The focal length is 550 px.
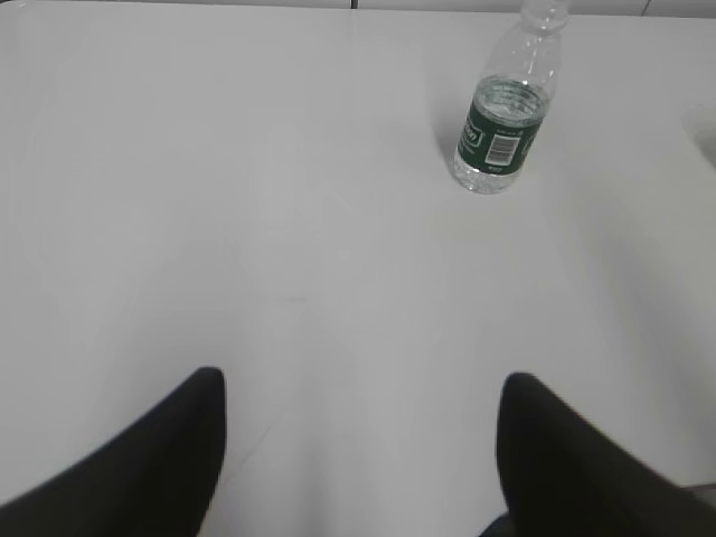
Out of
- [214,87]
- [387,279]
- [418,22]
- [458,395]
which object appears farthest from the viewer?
[418,22]

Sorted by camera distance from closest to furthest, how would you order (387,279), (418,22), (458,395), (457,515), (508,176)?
(457,515), (458,395), (387,279), (508,176), (418,22)

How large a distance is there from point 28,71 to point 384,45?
370 mm

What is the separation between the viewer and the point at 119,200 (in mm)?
446

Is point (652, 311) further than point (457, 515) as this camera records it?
Yes

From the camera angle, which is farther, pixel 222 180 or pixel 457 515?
pixel 222 180

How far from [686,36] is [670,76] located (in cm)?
11.1

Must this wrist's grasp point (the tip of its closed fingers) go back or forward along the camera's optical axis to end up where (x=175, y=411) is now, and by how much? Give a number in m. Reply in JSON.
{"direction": "back", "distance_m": 0.025}

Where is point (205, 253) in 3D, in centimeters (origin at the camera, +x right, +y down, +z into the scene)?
(-11.7, 0.2, 41.9)

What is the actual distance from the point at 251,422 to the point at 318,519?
0.228 feet

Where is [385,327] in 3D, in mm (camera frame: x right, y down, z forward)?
(19, 55, 391)

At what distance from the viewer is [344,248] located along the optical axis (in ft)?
1.42

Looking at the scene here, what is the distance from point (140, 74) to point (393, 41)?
28.0cm

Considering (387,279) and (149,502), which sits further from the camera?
(387,279)

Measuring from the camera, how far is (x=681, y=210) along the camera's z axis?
0.49 meters

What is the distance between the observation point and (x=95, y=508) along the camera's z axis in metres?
0.07

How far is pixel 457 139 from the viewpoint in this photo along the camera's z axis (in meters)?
0.54

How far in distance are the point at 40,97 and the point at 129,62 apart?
9.4 centimetres

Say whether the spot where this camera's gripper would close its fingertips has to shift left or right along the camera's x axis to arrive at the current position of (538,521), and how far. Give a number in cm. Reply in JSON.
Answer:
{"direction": "right", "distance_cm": 2.9}

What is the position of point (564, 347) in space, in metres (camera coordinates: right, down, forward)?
(0.146, 0.069, 0.392)

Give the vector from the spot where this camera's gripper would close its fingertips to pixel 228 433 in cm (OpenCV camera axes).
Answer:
(-8.1, 7.5, 21.3)

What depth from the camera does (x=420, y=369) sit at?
37.1 centimetres

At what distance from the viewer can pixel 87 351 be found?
0.36 metres

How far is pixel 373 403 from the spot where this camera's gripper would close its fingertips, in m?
0.24

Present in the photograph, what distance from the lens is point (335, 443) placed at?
1.098 feet

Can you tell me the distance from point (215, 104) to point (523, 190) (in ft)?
0.99

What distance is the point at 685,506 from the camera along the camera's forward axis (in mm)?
73
